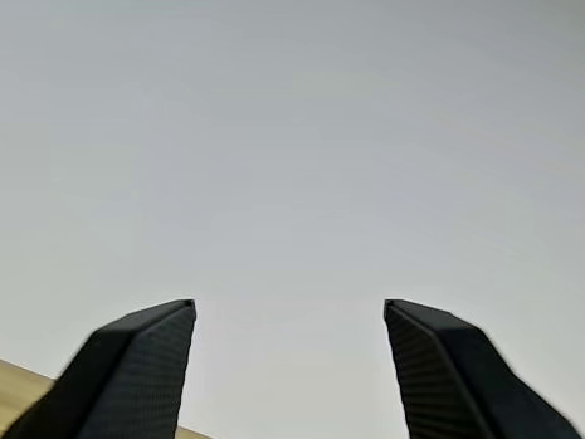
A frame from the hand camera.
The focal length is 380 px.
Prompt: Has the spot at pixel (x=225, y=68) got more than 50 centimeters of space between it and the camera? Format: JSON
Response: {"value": true}

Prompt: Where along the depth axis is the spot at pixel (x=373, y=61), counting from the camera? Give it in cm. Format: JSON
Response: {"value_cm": 75.8}

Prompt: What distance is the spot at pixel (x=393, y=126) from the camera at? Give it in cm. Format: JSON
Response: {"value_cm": 74.9}

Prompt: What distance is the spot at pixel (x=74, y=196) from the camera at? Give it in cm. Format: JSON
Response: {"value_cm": 70.0}

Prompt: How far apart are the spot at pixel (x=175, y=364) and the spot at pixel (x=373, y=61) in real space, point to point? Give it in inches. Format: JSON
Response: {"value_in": 30.1}

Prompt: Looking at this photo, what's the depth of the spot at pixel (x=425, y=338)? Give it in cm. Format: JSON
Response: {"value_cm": 7.2}

